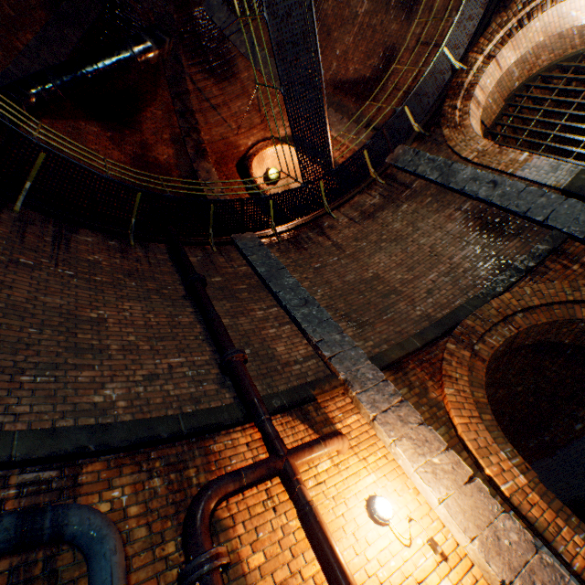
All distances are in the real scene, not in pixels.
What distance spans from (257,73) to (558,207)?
10805mm

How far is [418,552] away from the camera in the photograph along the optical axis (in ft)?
10.1

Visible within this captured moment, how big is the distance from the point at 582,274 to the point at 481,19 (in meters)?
7.47

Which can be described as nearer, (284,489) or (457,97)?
(284,489)

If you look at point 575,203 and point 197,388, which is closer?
point 197,388

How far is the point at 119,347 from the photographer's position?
390cm

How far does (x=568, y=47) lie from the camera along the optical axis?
27.6ft

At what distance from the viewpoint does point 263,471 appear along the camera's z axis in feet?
9.55

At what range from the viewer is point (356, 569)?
9.27ft

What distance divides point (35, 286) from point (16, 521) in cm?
321

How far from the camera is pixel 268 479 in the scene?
2939 millimetres

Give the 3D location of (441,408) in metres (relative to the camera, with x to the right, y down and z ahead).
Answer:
(2.29, 1.78, 4.50)

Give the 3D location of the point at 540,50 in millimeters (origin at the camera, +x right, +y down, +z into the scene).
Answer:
(7271, -7084, 8570)

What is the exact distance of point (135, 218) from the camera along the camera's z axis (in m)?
6.55

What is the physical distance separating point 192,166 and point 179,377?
8274mm

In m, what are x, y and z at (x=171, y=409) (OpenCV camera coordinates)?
(-1.45, 1.40, 3.51)

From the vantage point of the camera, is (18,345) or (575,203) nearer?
(18,345)

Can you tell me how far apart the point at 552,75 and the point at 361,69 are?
581cm

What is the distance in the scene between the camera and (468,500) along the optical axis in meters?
3.38

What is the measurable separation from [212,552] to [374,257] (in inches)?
252

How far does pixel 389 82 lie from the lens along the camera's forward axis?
9875 mm

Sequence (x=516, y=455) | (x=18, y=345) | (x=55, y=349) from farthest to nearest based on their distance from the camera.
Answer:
(x=516, y=455), (x=55, y=349), (x=18, y=345)

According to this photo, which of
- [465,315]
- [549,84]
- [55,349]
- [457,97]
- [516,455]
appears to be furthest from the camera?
[549,84]
